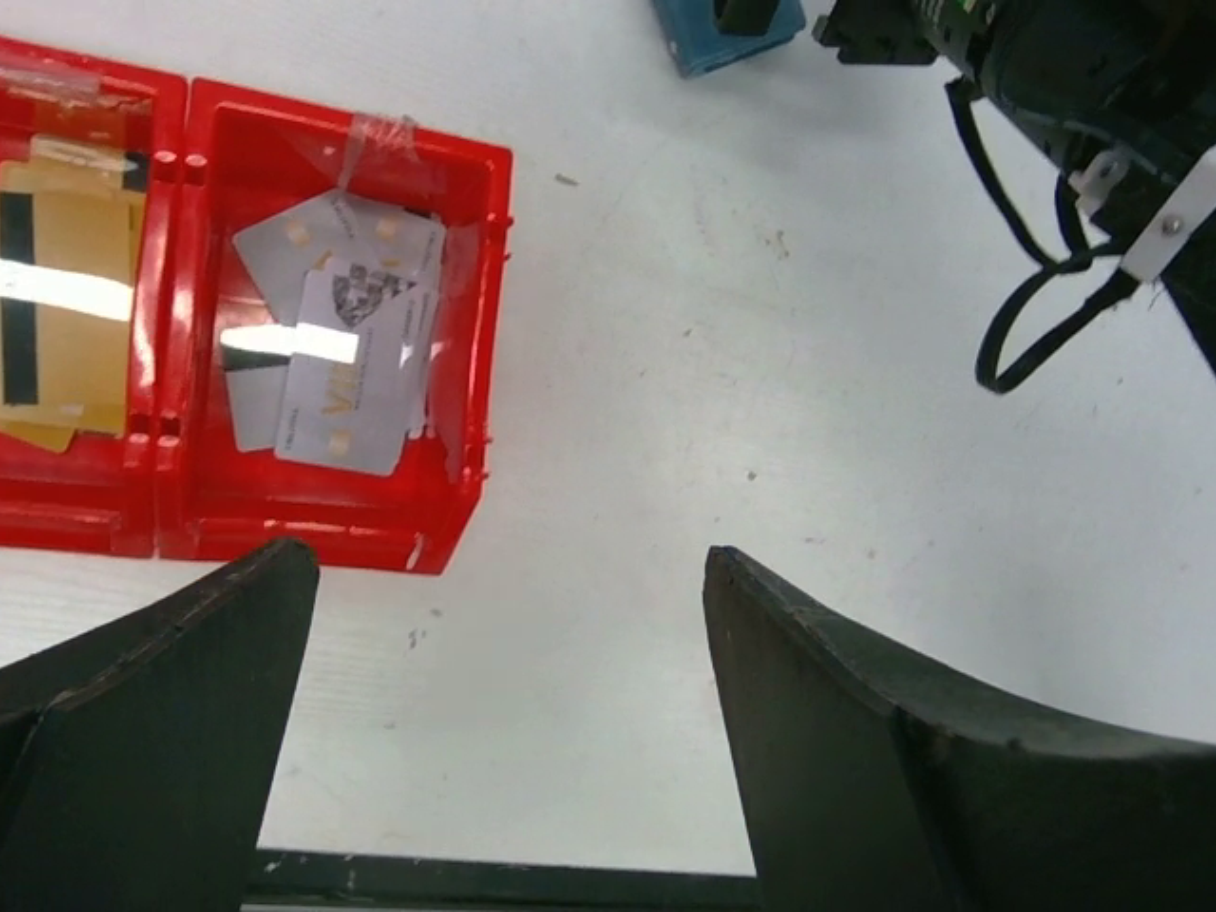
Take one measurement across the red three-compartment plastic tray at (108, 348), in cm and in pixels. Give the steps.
Real size ≈ 17.9 cm
Opposite edges: (96, 551), (125, 65)
Apparent size = √((125 - 96)² + (551 - 65)²) = 487 px
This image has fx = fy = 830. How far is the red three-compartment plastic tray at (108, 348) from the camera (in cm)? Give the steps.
Distance = focal length · real size / apparent size = 830 · 17.9 / 487 = 30.5 cm
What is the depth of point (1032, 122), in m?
0.261
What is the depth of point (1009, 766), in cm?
5.3
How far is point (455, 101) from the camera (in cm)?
39.3
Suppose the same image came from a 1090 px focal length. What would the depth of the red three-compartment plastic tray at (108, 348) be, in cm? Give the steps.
Distance = focal length · real size / apparent size = 1090 · 17.9 / 487 = 40.1 cm
